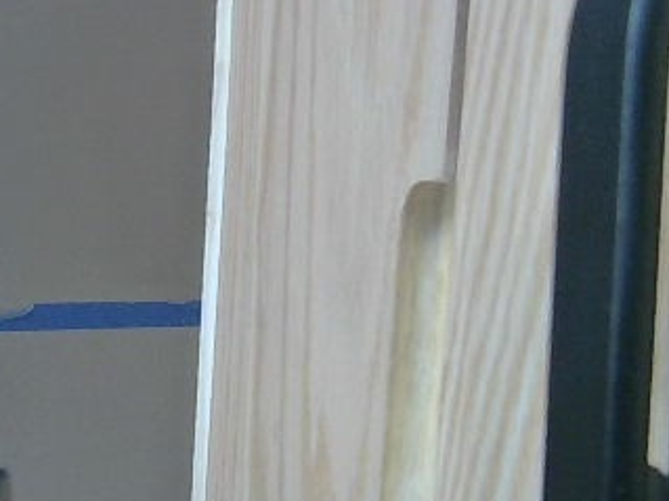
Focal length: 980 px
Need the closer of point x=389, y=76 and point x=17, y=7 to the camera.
point x=389, y=76
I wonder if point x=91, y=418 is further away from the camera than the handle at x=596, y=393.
yes
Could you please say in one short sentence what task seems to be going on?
The robot may be approaching a wooden cabinet or drawer front to open or close it, though the photo alone doesn't confirm this.
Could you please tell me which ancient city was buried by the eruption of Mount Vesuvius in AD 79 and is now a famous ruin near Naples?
Pompeii
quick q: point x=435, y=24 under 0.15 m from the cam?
no
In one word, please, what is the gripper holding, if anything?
Nothing
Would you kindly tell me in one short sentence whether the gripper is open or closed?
It appears to be open, as only small dark tips show far apart at the bottom corners.
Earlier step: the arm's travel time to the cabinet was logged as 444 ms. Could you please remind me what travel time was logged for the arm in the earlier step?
444 ms
